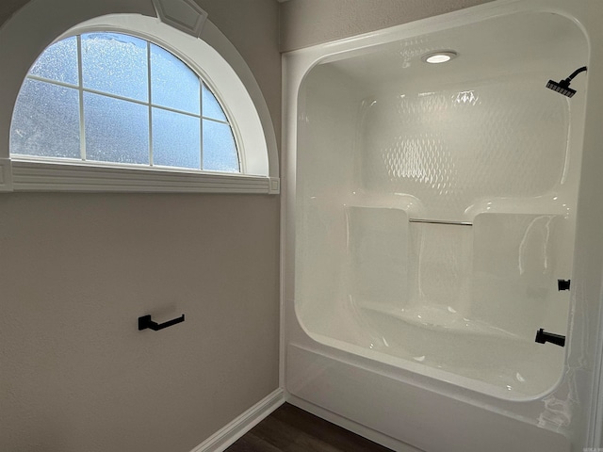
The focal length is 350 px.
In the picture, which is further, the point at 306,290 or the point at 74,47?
the point at 306,290

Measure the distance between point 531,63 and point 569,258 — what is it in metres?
1.03

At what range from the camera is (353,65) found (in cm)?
194

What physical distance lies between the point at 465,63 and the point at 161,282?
1871 millimetres

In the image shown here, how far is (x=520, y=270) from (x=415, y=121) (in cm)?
109

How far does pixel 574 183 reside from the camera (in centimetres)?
179

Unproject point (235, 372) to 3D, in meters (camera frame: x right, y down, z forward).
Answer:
(-0.34, 0.74, 1.76)

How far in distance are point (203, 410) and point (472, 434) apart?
1162 mm

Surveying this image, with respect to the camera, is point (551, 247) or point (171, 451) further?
point (551, 247)

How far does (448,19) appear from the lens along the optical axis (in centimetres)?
141

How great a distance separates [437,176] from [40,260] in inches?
81.3

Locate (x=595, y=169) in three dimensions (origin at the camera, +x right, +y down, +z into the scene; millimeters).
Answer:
(978, -189, 1156)

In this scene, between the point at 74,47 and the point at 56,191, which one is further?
the point at 74,47

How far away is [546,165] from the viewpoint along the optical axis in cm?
187

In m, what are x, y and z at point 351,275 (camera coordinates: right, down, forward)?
(0.35, 0.35, 2.44)

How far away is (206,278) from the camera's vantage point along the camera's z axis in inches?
62.0

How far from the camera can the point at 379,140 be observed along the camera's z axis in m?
2.40

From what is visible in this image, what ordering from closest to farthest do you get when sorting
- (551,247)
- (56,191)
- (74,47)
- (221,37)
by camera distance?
(56,191) < (74,47) < (221,37) < (551,247)

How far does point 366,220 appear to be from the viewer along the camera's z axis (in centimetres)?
241

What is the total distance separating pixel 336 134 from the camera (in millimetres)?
2271

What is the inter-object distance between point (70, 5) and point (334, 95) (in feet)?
4.76

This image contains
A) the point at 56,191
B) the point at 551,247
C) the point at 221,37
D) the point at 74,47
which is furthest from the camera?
the point at 551,247

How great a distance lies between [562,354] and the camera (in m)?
1.74
